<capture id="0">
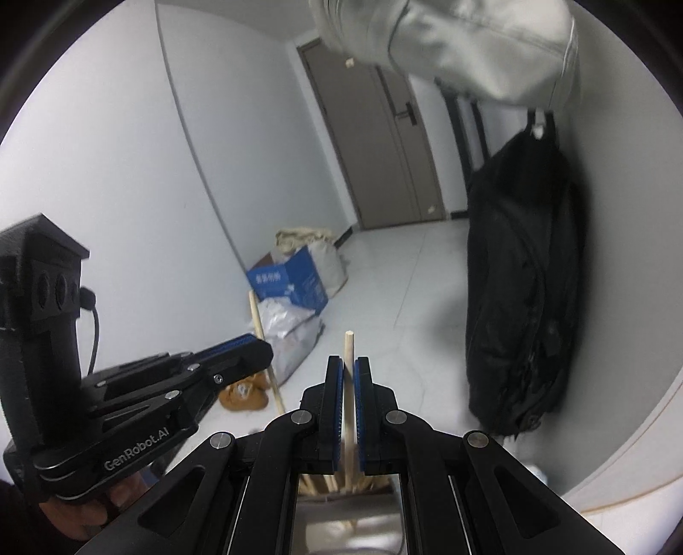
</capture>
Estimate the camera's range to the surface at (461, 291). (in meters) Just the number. 1.26
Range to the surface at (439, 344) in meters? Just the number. 1.02
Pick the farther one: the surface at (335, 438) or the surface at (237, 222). surface at (237, 222)
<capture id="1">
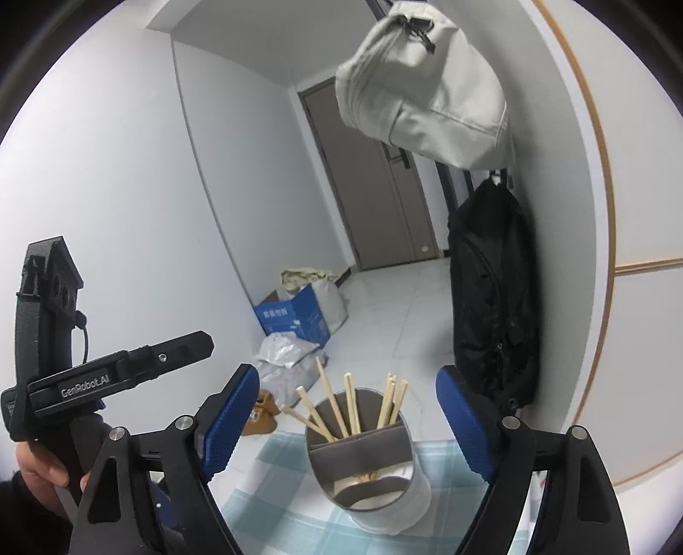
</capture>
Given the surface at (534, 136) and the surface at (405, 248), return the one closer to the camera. surface at (534, 136)
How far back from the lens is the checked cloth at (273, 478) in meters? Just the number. 0.36
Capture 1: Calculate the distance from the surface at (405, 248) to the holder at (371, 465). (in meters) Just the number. 2.37
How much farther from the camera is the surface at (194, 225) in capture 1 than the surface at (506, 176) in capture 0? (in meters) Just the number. 0.93
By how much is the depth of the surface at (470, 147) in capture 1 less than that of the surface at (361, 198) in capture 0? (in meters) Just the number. 2.12
